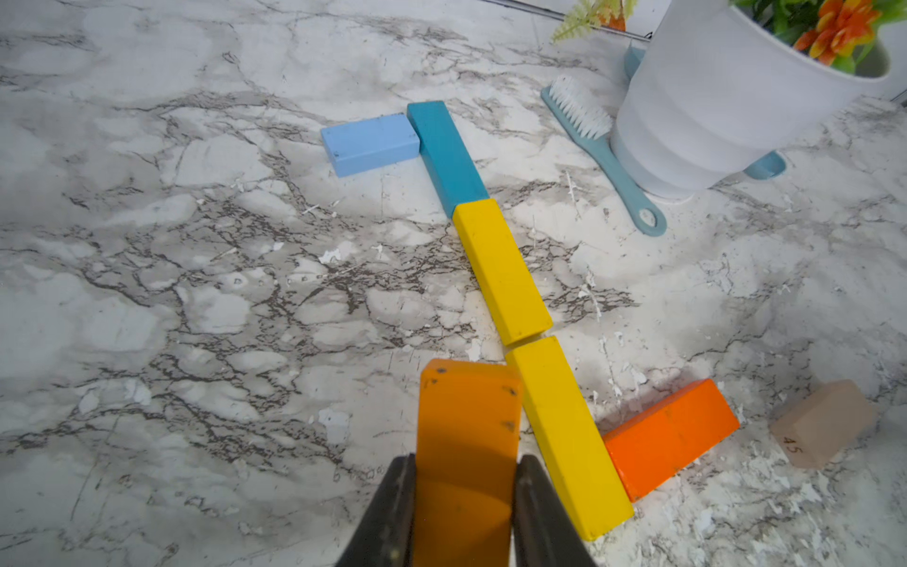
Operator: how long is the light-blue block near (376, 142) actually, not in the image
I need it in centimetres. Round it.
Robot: Somewhere around 6 cm.
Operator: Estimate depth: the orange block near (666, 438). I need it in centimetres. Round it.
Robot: 18 cm or so.
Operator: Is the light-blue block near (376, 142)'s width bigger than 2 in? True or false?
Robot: False.
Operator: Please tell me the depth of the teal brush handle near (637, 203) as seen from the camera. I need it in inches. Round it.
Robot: It's about 10 in away.
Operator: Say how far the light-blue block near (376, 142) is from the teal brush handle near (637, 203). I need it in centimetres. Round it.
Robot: Looks like 21 cm.
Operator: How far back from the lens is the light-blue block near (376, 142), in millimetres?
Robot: Roughly 215 mm.
